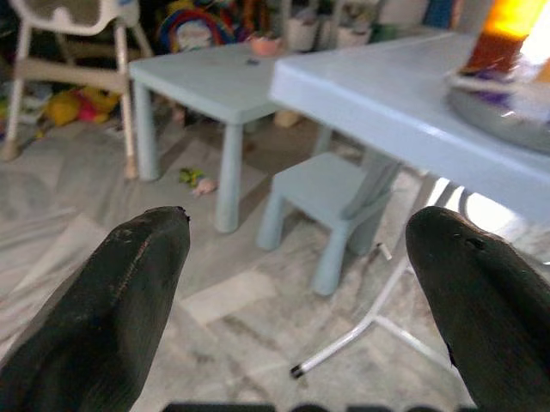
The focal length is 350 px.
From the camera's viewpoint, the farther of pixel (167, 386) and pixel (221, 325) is pixel (221, 325).
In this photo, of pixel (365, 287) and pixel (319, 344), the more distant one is pixel (365, 287).
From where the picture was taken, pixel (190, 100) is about 99.6 centimetres away.
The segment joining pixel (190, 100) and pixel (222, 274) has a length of 51.0 centimetres.
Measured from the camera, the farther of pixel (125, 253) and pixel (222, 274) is pixel (222, 274).
